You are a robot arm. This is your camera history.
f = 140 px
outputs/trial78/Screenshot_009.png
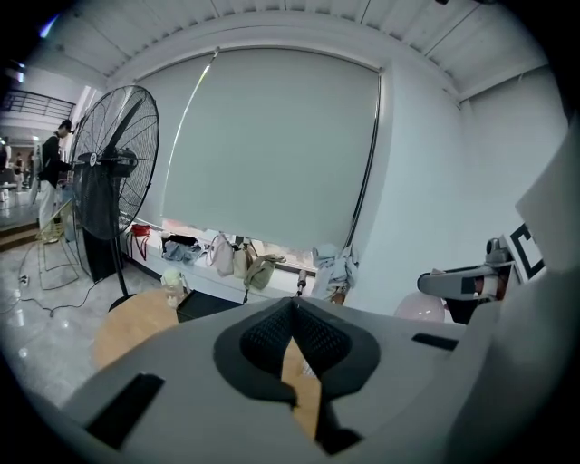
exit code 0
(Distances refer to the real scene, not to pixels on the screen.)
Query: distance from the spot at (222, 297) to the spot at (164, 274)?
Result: It's about 0.681 metres.
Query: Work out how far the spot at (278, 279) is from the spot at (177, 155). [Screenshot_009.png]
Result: I get 1.436 metres.
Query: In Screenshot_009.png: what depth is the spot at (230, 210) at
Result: Looks like 1.057 metres.
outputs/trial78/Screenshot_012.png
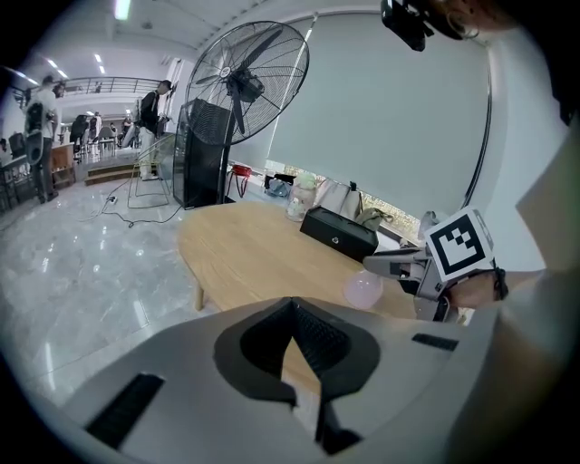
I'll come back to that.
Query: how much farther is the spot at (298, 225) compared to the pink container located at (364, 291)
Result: That's about 0.272 metres.
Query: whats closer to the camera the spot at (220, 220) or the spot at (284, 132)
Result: Pretty sure it's the spot at (220, 220).
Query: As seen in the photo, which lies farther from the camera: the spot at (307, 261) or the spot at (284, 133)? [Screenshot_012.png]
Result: I'd go with the spot at (284, 133).
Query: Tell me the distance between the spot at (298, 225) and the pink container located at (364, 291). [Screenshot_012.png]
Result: About 0.326 metres apart.
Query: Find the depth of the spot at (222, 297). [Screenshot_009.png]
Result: 0.987 metres or so.
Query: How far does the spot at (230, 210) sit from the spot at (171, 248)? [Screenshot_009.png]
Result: Approximately 0.586 metres.
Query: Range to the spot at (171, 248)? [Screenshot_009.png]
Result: The depth is 0.895 metres.
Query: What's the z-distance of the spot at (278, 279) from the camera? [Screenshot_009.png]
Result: 1.057 metres from the camera.
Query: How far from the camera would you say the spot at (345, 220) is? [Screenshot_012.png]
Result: Around 0.501 metres.
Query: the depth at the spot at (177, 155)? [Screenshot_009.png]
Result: Around 0.951 metres.
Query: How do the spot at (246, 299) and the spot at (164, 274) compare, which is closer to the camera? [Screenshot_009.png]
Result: It's the spot at (164, 274).
